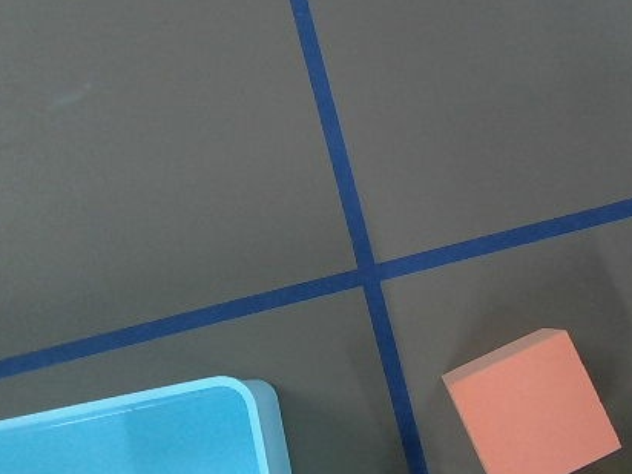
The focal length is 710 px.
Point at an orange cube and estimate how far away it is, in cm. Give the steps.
Position in the image: (526, 402)
Edges: (472, 440), (591, 384)
Size in pixels = √((591 − 472)² + (440 − 384)²) = 132 px
Actual size ≈ 6.2 cm
Depth = focal length × actual size ÷ size in pixels = 710 × 6.2 ÷ 132 = 33.3 cm
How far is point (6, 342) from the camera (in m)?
0.404
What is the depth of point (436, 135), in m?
0.408
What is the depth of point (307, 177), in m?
0.408
